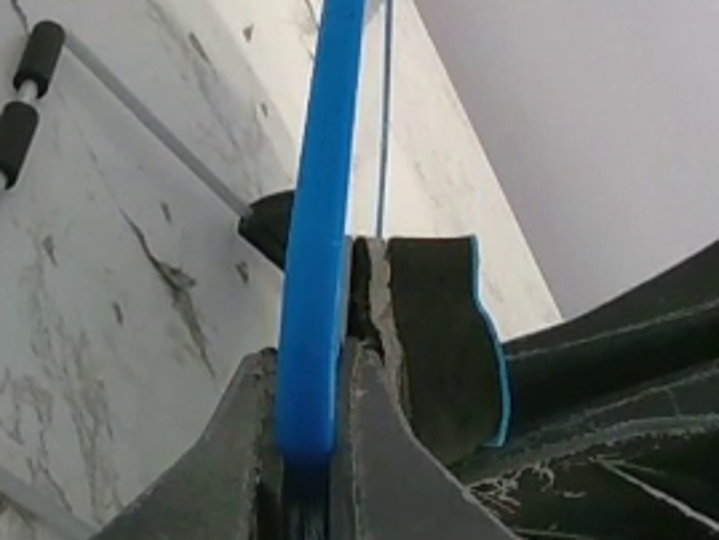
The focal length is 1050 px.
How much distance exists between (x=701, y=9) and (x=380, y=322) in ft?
2.342

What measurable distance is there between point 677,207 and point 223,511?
31.95 inches

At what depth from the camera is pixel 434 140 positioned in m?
0.696

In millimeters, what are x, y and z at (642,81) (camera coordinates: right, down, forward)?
(221, -148, 823)

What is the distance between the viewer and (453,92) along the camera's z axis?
796 millimetres

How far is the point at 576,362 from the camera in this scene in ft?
0.669

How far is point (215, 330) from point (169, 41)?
0.398ft

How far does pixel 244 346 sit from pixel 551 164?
0.544m

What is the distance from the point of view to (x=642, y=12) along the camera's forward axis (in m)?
0.806

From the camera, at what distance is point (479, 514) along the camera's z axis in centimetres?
8.7

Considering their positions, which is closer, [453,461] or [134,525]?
[134,525]

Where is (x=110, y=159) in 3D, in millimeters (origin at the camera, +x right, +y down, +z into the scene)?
(-79, -35, 331)

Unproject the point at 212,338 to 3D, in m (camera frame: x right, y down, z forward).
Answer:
(-0.049, 0.023, 0.349)

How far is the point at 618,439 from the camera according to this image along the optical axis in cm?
18.8

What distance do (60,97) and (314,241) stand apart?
0.752 ft

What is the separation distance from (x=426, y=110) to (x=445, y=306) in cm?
55.8

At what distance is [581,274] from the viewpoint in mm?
887

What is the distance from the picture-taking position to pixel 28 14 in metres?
0.319

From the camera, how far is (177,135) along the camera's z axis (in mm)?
378
